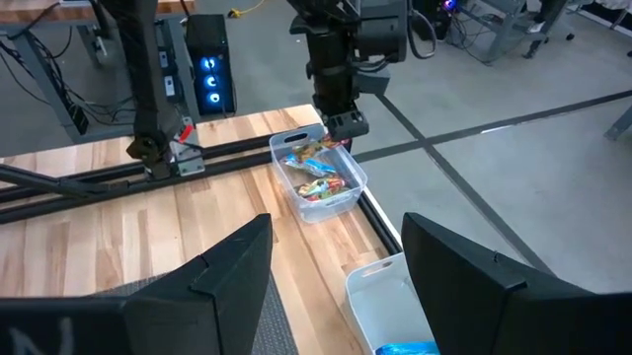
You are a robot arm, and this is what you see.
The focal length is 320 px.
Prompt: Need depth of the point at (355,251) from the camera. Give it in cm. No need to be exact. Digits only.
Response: 60

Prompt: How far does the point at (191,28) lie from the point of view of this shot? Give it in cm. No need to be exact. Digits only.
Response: 194

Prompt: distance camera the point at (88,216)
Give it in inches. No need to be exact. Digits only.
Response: 24

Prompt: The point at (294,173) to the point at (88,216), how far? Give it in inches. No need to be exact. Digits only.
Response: 16

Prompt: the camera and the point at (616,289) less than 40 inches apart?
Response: Nope.

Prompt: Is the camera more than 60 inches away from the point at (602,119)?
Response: Yep.

